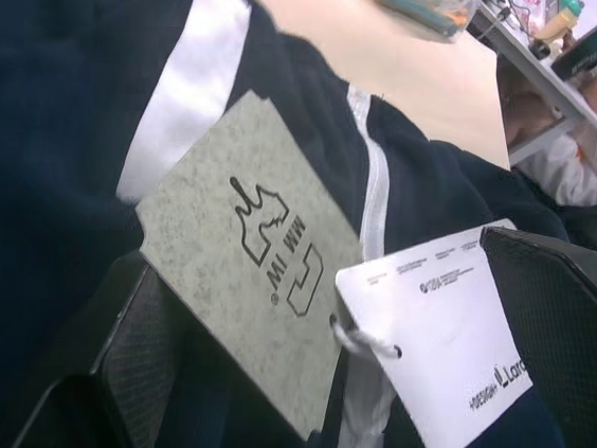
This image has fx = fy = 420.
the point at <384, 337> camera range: 118 mm
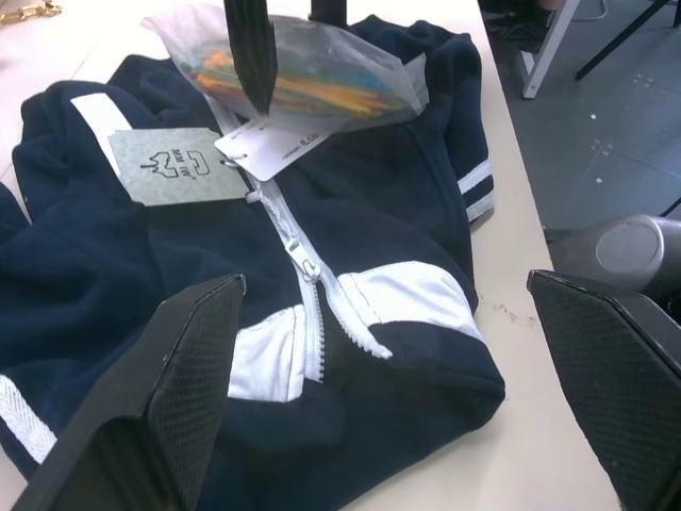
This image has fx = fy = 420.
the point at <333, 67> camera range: 247 mm
